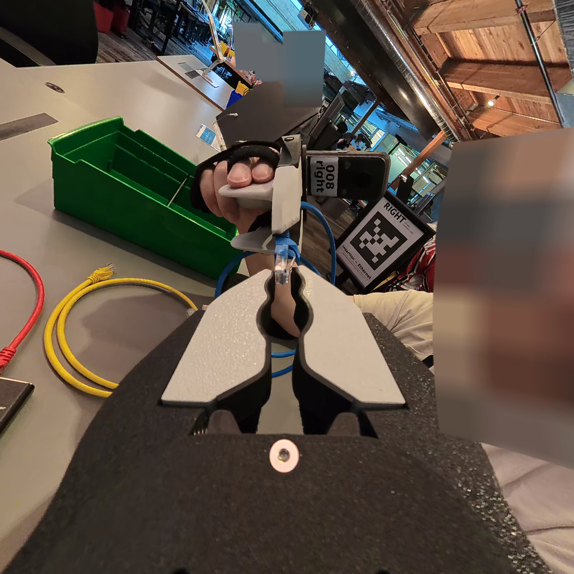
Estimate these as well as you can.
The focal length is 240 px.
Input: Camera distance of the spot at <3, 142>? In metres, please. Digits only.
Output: 0.377
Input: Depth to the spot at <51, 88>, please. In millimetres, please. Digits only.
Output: 602
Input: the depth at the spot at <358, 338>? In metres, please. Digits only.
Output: 0.083
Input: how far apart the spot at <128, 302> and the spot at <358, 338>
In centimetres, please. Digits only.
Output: 35.2
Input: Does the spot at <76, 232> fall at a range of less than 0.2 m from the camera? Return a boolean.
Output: False
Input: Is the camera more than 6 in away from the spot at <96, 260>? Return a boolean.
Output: True
